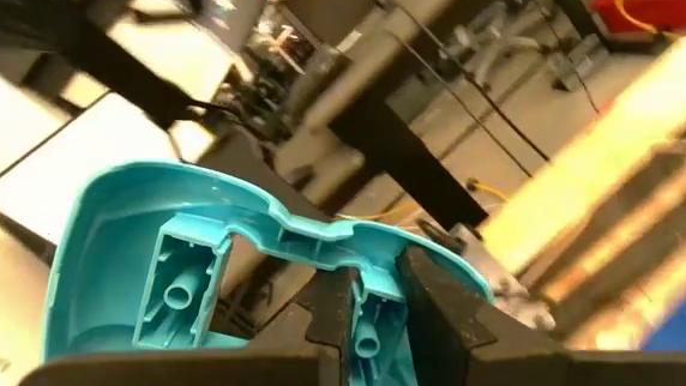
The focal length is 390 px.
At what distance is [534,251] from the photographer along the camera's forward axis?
394 millimetres

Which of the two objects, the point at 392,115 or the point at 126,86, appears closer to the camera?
the point at 126,86

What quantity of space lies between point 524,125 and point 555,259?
6.294 ft

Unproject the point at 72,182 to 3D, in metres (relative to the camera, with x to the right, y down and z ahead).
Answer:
(-1.517, -0.057, 2.151)

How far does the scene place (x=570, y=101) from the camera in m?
1.90

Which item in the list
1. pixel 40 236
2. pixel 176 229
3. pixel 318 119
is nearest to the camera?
pixel 176 229

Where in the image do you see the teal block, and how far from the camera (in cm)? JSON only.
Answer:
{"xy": [180, 283], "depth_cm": 9.7}

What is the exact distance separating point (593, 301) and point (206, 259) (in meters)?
0.33

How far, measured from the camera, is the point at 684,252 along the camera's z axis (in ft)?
0.97

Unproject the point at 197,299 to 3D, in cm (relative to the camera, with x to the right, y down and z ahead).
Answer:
(-3.9, 2.8, 10.3)

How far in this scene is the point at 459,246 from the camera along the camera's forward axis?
0.41 meters

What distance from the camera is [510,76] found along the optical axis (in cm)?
248.9

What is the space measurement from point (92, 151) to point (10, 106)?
89.0 centimetres

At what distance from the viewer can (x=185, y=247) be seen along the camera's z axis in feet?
0.33

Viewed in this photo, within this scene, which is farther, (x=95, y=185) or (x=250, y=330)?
(x=250, y=330)

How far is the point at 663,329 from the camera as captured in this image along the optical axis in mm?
269

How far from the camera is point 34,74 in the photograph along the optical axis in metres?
2.71

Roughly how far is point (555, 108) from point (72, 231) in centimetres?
222.3
